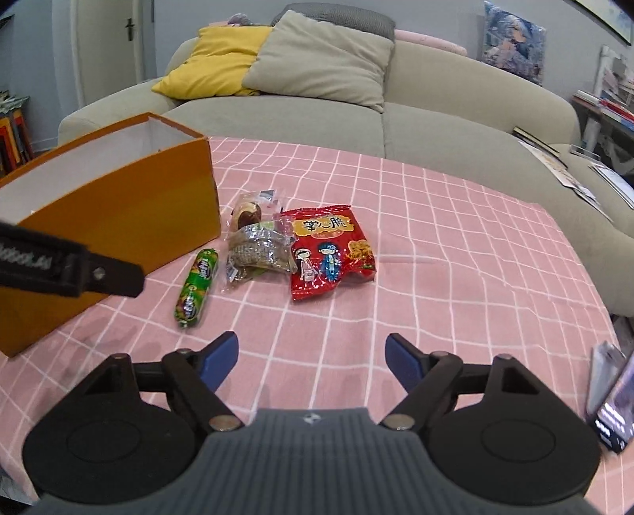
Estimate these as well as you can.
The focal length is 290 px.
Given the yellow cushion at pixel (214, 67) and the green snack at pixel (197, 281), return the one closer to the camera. the green snack
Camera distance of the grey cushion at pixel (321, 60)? 782mm
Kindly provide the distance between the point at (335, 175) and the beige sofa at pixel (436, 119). 601mm
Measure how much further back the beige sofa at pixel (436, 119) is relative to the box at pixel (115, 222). 582mm
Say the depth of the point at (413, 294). 270mm
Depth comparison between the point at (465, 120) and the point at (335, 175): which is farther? the point at (465, 120)
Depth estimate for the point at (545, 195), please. 516mm
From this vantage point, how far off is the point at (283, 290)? 268mm
